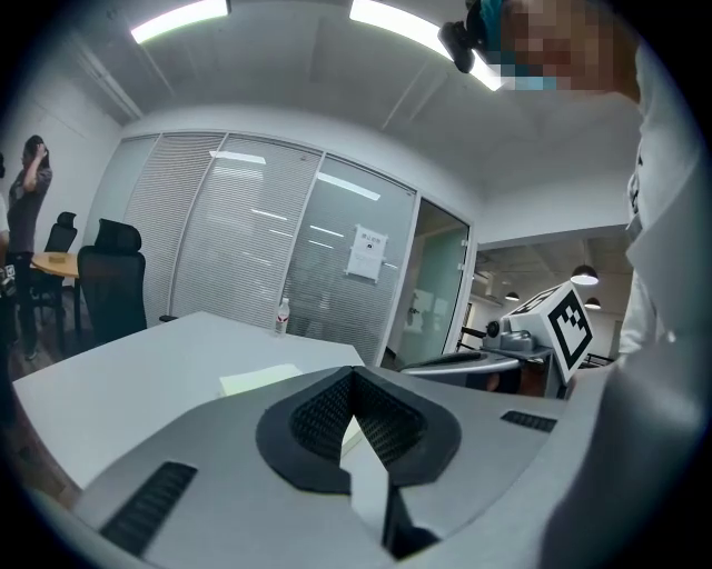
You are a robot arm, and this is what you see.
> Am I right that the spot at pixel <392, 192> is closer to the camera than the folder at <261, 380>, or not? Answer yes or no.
No.
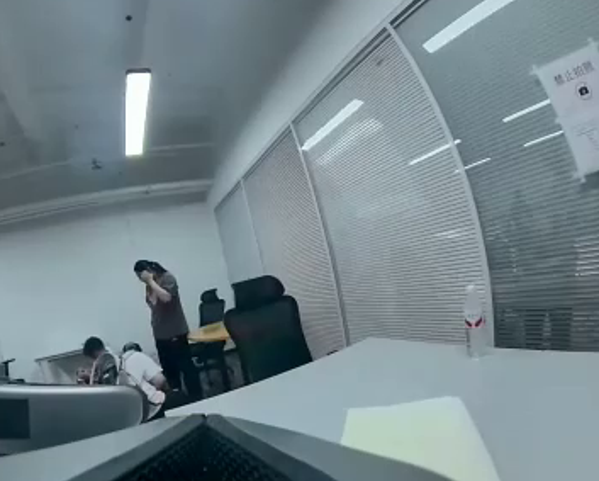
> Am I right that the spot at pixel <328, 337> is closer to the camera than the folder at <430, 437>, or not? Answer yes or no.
No.
